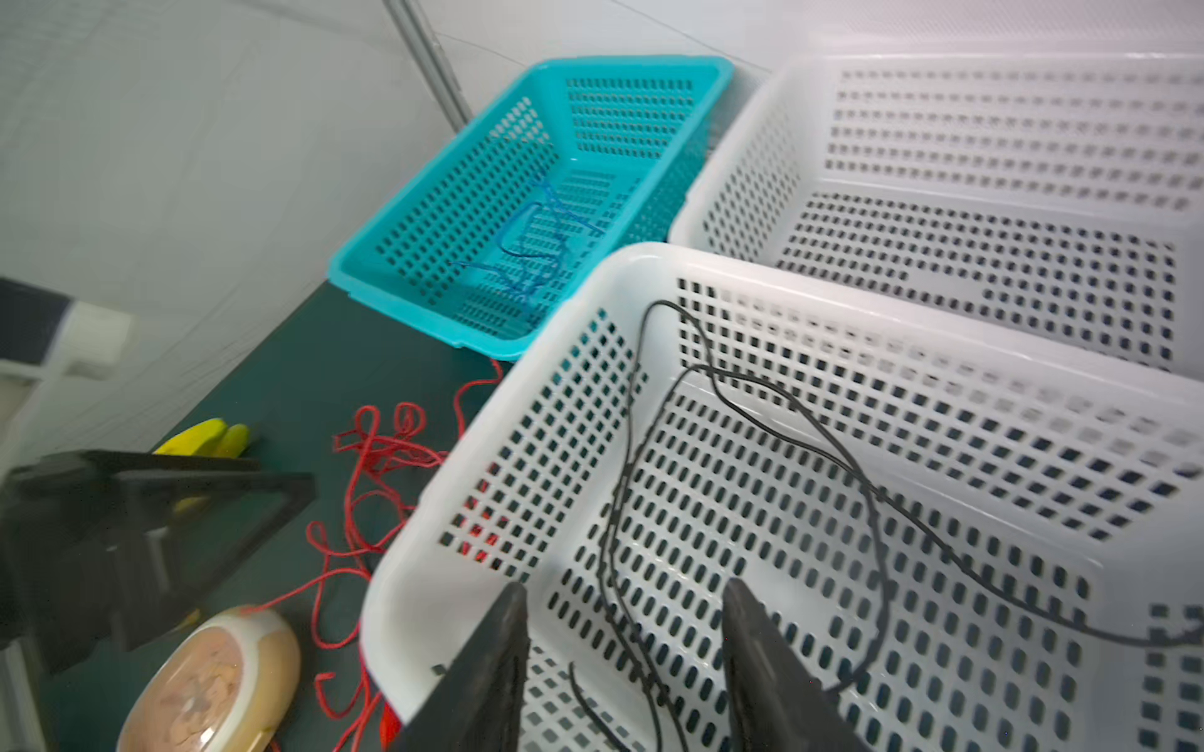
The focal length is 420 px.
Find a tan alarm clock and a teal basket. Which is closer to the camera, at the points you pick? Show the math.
Tan alarm clock: at (215, 700), depth ≈ 27.8 cm
Teal basket: at (562, 181), depth ≈ 54.9 cm
Depths: 27.8 < 54.9
Answer: tan alarm clock
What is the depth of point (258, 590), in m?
0.35
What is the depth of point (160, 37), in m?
0.42
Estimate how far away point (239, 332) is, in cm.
54.1
